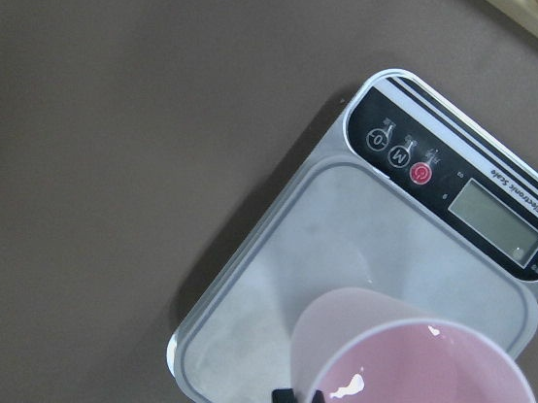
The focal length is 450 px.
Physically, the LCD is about 2.1 in in length.
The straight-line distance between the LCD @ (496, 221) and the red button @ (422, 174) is 1.9 in.
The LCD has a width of 0.8 in.
